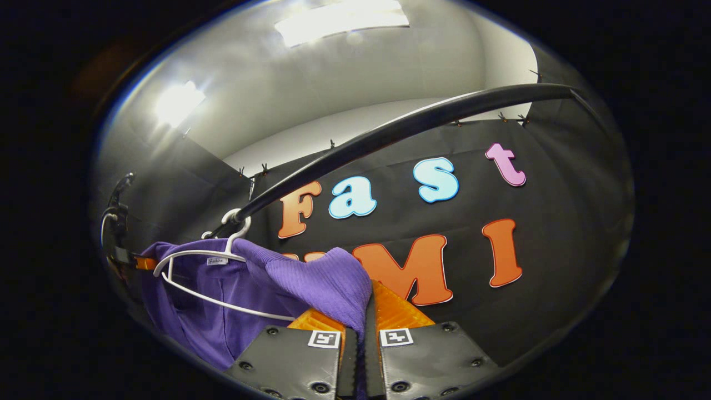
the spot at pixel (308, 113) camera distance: 1.918 meters
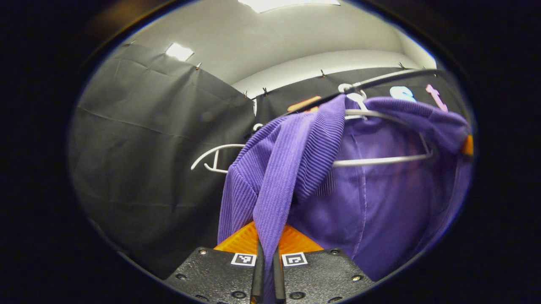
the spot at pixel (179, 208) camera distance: 0.480 meters
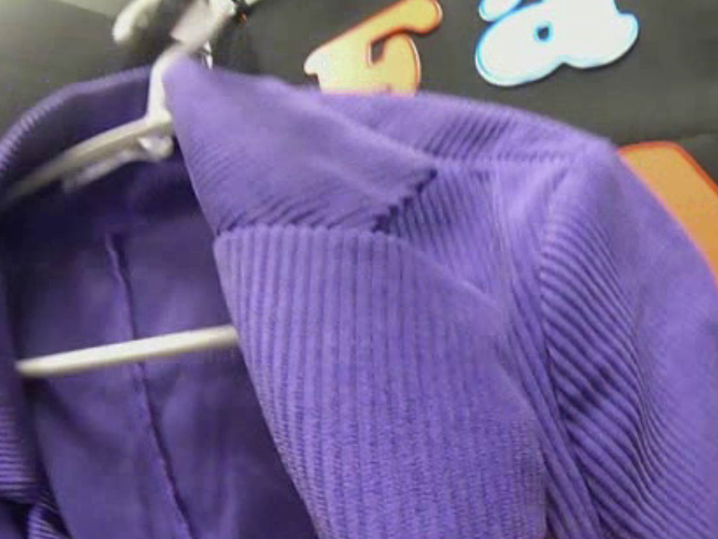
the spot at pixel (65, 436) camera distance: 0.222 meters
